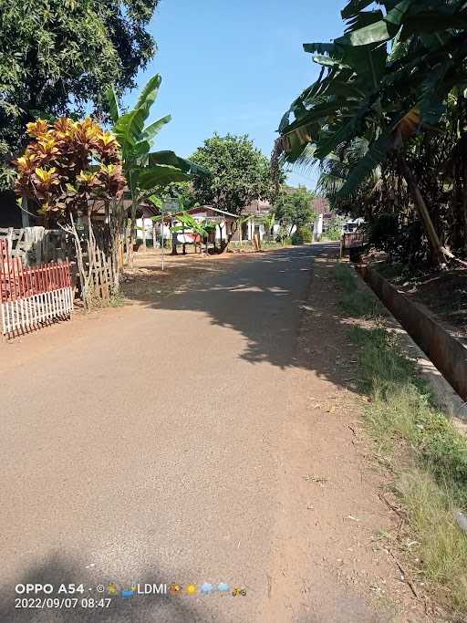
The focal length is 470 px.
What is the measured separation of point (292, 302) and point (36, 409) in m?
7.40

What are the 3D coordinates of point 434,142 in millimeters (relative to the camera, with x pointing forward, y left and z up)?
(12258, -5297, 4444)

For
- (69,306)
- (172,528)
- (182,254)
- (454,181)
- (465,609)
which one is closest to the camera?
(465,609)

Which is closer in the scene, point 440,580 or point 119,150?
point 440,580

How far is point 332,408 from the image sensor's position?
4.79 meters

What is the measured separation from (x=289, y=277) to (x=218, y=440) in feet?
42.7

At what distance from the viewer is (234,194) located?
31625mm

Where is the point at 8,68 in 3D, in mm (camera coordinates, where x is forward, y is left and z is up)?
(11484, 5548, 5987)

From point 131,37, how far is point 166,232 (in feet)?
82.3

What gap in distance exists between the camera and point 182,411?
462 centimetres

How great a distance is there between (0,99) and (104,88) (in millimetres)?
2975

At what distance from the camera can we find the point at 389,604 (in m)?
2.30

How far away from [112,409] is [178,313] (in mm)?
5388

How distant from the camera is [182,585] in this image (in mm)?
2418

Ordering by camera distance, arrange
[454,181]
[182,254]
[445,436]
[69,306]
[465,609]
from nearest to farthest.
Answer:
1. [465,609]
2. [445,436]
3. [69,306]
4. [454,181]
5. [182,254]

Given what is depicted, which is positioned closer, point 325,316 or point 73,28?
point 325,316

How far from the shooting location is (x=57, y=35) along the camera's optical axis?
39.3ft

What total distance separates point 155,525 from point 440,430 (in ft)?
8.83

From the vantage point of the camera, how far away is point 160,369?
5969mm

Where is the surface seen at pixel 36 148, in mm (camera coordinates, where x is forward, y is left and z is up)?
(8984, 3795, 3152)

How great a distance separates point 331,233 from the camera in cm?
7412

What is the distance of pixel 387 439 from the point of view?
4016mm

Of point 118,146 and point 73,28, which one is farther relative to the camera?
point 73,28
